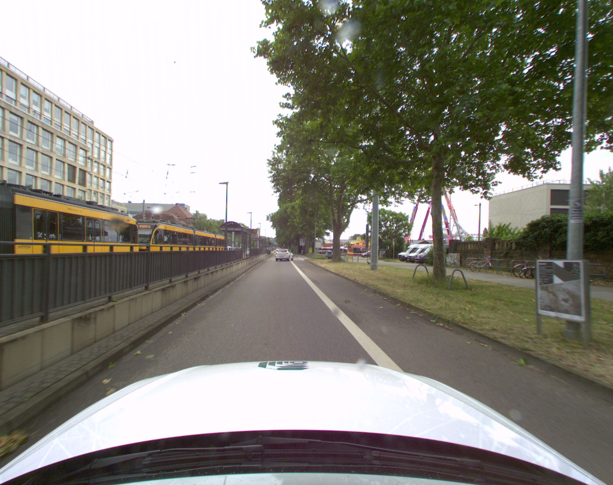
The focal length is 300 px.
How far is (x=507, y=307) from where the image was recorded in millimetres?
7568

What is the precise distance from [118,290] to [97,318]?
0.92 m

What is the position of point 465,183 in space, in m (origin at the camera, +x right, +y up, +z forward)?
(8.12, 2.99, 16.54)

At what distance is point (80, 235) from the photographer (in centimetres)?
1524

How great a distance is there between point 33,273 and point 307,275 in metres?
14.2

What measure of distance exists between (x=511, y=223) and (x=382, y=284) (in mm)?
66088

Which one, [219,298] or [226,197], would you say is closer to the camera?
[219,298]

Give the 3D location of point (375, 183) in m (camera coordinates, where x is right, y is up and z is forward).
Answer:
(3.58, 3.09, 16.63)

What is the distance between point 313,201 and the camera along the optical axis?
39773mm

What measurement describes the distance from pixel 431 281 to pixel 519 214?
6320 centimetres

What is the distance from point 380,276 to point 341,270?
392cm

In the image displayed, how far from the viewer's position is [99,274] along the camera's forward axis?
14.4 feet

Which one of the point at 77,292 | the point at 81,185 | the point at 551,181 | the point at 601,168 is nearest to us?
the point at 77,292

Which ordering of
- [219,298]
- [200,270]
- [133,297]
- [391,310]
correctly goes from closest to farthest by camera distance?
[133,297]
[391,310]
[219,298]
[200,270]

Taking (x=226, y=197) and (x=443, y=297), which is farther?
(x=226, y=197)

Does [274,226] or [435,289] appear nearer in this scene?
[435,289]

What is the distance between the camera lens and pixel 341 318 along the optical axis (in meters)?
6.68

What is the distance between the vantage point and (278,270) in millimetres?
21100

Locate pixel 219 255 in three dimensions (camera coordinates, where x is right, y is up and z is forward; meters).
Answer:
(-4.17, -0.61, 13.96)

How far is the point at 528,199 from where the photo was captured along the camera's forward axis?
2424 inches

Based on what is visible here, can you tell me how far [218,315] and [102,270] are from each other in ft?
8.96

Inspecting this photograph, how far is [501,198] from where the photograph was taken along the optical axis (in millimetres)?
68732

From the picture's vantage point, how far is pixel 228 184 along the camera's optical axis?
16.8 meters
